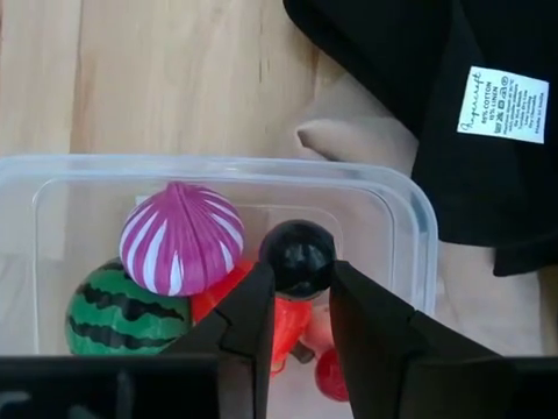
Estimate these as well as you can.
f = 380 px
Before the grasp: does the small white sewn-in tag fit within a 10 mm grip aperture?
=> Nope.
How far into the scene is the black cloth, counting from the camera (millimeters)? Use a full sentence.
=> Measured from the camera, the black cloth is 150 mm away.
